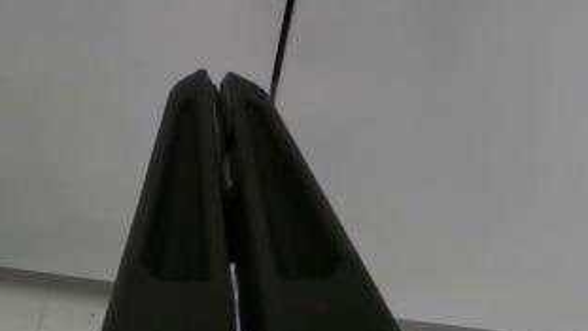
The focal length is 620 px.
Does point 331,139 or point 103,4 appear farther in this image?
point 331,139

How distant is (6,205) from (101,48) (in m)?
0.232

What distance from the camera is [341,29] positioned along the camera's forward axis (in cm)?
33.0

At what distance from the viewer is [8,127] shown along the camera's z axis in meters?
0.390

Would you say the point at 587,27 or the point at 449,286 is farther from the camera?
the point at 449,286

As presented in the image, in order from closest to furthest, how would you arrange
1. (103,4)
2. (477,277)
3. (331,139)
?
1. (103,4)
2. (331,139)
3. (477,277)

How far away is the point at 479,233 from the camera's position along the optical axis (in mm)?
512

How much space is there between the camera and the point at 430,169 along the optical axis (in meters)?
0.441

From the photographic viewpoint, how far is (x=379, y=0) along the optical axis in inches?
12.43

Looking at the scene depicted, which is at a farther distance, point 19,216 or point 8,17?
point 19,216

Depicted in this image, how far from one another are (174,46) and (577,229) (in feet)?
1.115

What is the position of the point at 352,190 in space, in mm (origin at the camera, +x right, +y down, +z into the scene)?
(39, 17, 463)

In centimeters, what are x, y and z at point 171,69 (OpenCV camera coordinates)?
(-7.0, -5.5, 34.2)

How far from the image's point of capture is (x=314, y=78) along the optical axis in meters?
0.363

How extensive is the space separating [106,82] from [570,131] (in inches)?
11.08

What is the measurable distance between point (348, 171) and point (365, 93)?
3.26 inches

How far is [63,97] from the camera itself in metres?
0.362

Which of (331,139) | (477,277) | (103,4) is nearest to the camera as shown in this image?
(103,4)

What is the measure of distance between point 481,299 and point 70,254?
382mm

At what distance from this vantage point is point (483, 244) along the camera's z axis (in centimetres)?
52.6

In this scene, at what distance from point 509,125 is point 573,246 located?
6.67 inches

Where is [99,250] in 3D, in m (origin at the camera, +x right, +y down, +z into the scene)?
(-0.181, 0.080, 0.560)

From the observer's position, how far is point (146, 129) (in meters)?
0.391
